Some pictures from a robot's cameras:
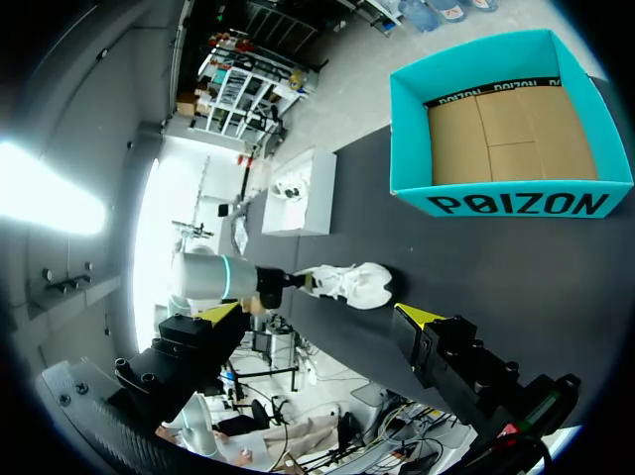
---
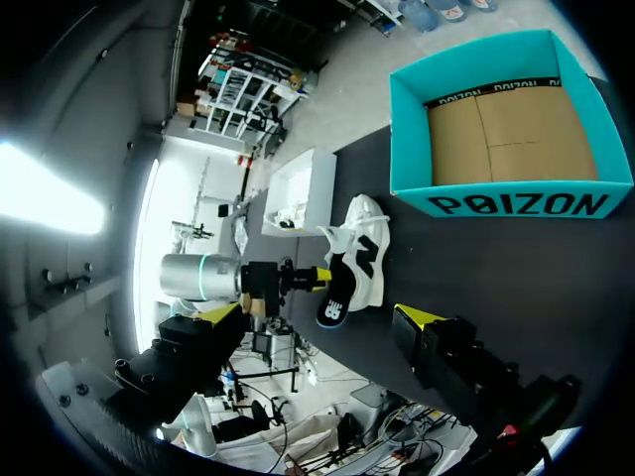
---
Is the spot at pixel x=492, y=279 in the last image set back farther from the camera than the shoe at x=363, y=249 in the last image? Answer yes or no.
No

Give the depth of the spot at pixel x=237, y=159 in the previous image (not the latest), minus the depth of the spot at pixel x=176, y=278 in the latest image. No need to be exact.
4385 mm

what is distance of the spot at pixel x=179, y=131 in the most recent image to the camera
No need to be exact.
3866 mm

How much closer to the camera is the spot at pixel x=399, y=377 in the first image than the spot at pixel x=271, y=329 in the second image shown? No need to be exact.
1731 mm

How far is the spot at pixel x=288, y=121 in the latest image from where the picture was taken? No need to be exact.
3499 mm

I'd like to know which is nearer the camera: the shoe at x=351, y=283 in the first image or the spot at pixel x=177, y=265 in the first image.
The spot at pixel x=177, y=265 in the first image

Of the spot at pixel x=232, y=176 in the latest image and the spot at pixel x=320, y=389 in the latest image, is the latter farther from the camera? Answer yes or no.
No

